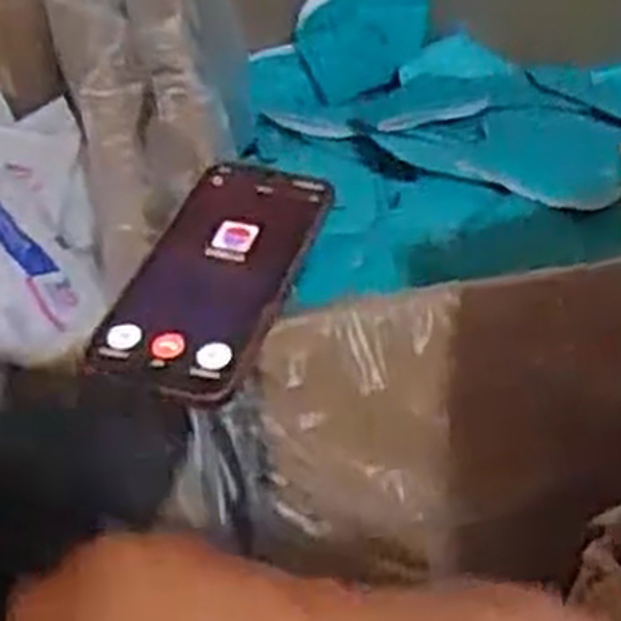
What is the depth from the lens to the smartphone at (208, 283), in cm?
57.3
